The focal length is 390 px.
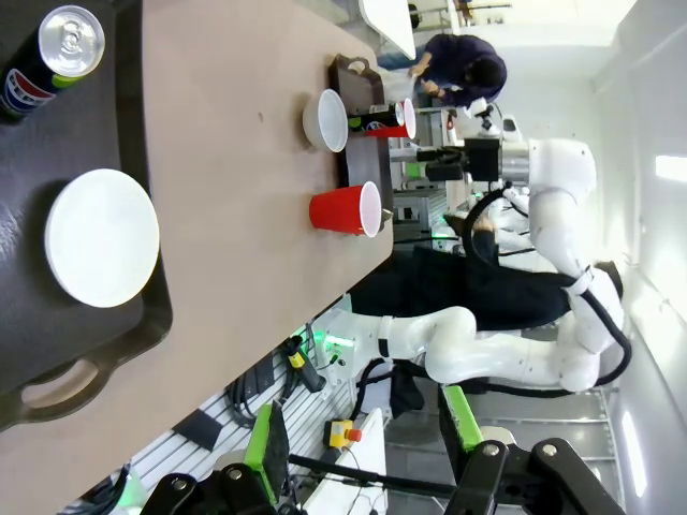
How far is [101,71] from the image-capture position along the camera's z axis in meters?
0.297

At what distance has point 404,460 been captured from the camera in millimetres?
3098

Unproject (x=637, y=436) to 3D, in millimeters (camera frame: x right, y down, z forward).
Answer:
(2674, 1570, 2553)

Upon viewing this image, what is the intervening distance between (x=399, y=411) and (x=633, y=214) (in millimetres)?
3023

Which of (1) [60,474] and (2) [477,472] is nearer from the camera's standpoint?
(2) [477,472]

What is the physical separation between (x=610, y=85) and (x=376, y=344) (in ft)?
14.550

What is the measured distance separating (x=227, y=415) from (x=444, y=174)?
60.1 centimetres

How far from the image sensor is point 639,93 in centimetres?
275.3

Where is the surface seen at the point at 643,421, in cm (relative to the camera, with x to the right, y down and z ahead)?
(268.6, 140.9, 252.1)

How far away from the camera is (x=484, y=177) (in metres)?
0.633

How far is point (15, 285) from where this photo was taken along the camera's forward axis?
0.239 metres

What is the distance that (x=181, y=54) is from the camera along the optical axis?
39.2 cm

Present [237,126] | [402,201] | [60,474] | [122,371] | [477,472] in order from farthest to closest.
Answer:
[402,201]
[237,126]
[122,371]
[60,474]
[477,472]

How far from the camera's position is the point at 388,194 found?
1.041 meters

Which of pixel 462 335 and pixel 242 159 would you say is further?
pixel 462 335

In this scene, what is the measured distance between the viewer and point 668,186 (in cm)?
244.6

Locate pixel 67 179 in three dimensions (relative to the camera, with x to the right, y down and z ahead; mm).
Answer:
(-247, -75, 282)

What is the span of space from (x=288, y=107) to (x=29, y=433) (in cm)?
58.3

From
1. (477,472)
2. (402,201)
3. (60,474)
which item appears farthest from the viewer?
(402,201)

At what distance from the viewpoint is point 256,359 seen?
0.554 meters

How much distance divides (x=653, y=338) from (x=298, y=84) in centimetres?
361.2

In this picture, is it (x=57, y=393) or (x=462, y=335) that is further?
(x=462, y=335)

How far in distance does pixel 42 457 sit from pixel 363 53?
1.026m
